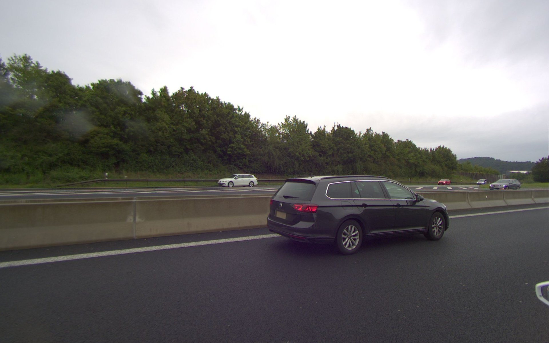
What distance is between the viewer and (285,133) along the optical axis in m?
51.7

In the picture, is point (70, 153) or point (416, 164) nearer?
point (70, 153)

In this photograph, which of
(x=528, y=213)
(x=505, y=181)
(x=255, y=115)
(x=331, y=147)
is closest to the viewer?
(x=528, y=213)

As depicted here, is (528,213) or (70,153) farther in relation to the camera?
(70,153)

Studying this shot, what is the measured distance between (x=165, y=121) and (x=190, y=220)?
33835 mm

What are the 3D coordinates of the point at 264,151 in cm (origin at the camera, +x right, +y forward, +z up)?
(-199, 4642, 353)

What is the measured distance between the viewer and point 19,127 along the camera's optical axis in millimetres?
29135

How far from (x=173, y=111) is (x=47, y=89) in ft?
46.4

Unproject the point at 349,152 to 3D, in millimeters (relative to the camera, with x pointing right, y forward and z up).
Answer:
(14756, 56819, 4142)

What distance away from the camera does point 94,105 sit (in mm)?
32842

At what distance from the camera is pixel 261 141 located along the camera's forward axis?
4786 centimetres

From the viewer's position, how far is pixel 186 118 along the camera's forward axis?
4571 cm

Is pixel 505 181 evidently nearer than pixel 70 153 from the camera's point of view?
No

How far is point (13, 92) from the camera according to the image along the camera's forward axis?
27.9 meters

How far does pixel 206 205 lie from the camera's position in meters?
7.08

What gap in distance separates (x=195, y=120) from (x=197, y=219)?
35.8 m

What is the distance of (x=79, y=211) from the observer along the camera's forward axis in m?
5.78

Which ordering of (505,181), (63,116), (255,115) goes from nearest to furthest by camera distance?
(63,116)
(505,181)
(255,115)

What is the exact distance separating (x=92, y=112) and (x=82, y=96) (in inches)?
94.2

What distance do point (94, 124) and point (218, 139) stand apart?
1498cm

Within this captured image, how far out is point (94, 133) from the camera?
30944 mm

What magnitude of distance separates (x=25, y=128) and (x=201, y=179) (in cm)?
1963

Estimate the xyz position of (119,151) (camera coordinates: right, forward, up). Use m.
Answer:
(-18.35, 32.96, 2.54)
